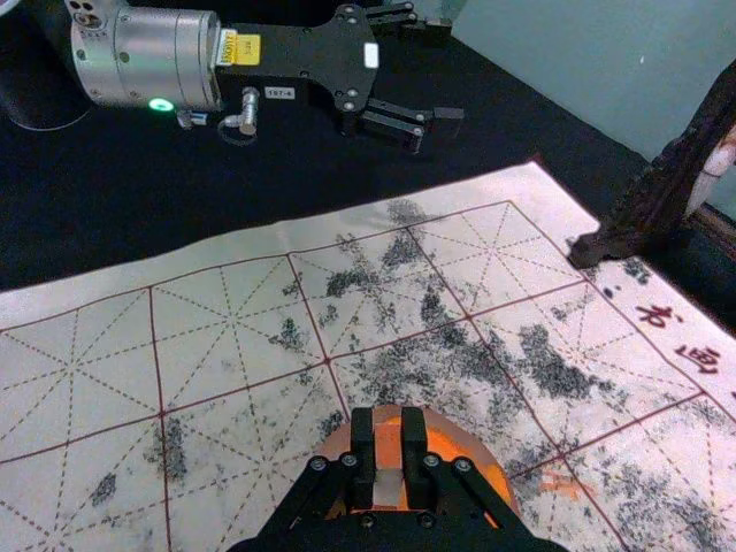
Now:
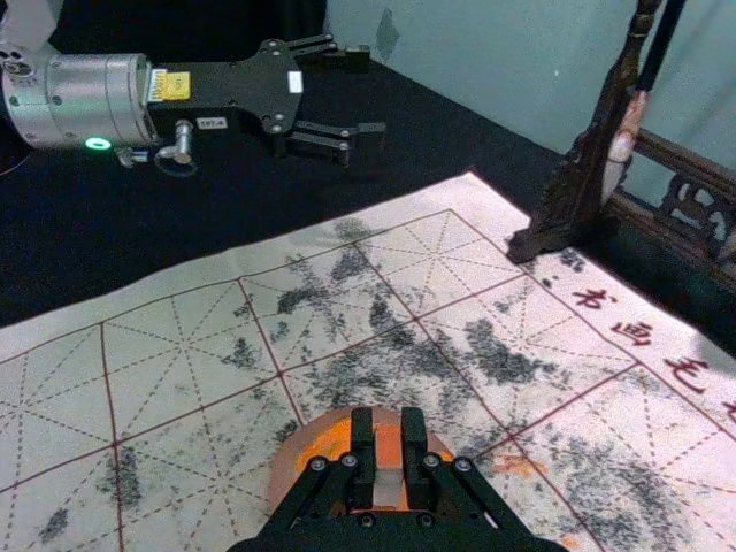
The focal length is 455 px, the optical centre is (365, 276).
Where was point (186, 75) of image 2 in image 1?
[257, 38]
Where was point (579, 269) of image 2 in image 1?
[644, 281]
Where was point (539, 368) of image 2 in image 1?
[595, 385]
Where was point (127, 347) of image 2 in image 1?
[175, 316]
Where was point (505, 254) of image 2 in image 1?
[566, 257]
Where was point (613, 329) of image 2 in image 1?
[677, 352]
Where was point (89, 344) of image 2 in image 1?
[138, 308]
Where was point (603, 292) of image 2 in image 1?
[668, 310]
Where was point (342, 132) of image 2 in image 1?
[416, 116]
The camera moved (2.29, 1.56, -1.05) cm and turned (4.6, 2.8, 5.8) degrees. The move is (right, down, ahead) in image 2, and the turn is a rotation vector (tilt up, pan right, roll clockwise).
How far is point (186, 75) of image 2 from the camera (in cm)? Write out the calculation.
In image 1: (257, 38)
Lens distortion: small
Corrected for the turn = (257, 38) rotated by (-4.6, -2.8, -5.8) degrees = (216, 93)
Shift in x = 216 − 186 = 30 px
Pixels from centre = 216 − 365 = -149 px
Depth = (focal length × move right − pixels from centre × move ahead) ÷ shift = (455 × 2.29 − (-149) × (-1.05)) ÷ 30 = (1041.95 − 156.45) ÷ 30 = 885.5 ÷ 30 = 29.5 cm
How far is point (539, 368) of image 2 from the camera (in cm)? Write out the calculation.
In image 1: (595, 385)
Lens distortion: small
Corrected for the turn = (595, 385) rotated by (-4.6, -2.8, -5.8) degrees = (584, 398)
Shift in x = 584 − 539 = 45 px
Pixels from centre = 584 − 365 = 219 px
Depth = (focal length × move right − pixels from centre × move ahead) ÷ shift = (455 × 2.29 − 219 × (-1.05)) ÷ 45 = (1041.95 − (-229.95)) ÷ 45 = 1271.9 ÷ 45 = 28.3 cm
